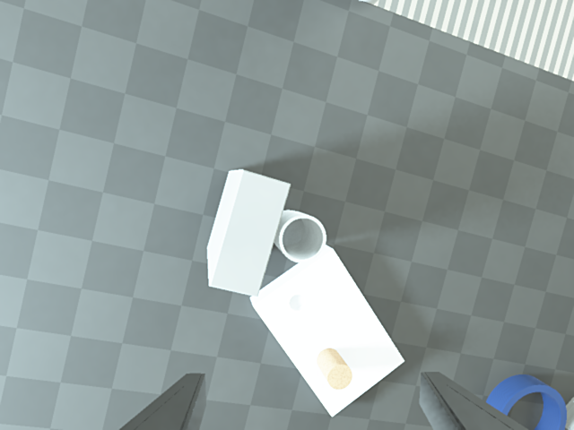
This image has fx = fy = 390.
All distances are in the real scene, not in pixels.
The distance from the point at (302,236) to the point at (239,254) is 5.9 in.
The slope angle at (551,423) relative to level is 90°.
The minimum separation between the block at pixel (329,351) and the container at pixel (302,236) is 0.6 in.
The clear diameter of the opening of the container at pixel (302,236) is 1.4 in.
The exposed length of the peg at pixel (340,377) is 1.4 in.
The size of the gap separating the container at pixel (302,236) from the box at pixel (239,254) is 0.7 in.
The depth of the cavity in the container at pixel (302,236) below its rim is 2.3 in.
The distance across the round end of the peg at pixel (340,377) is 0.9 in.
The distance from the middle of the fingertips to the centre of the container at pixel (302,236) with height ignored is 2.0 in.
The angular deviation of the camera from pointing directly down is 13°.
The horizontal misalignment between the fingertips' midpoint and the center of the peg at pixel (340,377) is 5.7 in.
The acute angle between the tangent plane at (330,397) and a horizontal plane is 0°.
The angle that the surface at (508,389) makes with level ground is 90°.
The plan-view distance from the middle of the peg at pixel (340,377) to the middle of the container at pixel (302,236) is 5.2 in.
